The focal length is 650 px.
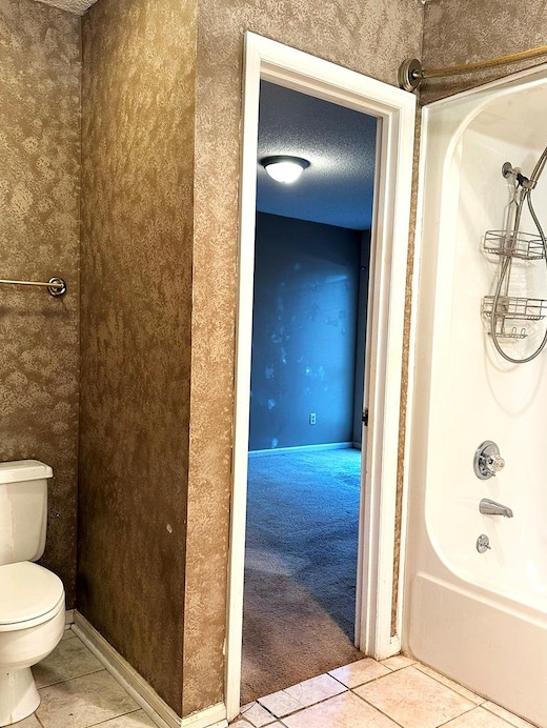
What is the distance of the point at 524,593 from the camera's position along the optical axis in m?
2.08

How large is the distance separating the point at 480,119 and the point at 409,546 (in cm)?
159

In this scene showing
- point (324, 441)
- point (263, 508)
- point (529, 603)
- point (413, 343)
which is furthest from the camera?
point (324, 441)

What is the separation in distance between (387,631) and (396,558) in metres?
0.28

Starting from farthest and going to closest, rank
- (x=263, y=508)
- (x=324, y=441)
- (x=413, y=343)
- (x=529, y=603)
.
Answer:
(x=324, y=441), (x=263, y=508), (x=413, y=343), (x=529, y=603)

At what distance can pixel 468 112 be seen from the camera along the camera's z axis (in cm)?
223

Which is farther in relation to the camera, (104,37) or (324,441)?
(324,441)

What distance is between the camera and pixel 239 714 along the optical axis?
2.05 meters

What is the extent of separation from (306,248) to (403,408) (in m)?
4.59

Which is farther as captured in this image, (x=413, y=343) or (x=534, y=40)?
(x=413, y=343)

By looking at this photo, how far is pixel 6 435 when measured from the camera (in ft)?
8.06

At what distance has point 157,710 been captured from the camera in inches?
79.8

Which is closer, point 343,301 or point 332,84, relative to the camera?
point 332,84

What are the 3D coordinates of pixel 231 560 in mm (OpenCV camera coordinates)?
(-128, 607, 1980)

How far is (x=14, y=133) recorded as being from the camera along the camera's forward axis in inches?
95.1

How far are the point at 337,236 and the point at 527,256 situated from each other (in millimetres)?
4585

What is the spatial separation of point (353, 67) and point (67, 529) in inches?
80.3

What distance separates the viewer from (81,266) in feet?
8.40

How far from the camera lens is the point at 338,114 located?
363 centimetres

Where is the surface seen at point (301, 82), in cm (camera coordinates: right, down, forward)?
(9, -89, 207)

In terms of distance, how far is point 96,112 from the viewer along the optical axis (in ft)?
7.96

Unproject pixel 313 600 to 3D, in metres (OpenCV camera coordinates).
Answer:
(0.19, 1.10, 2.95)

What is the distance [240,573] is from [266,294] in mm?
4676
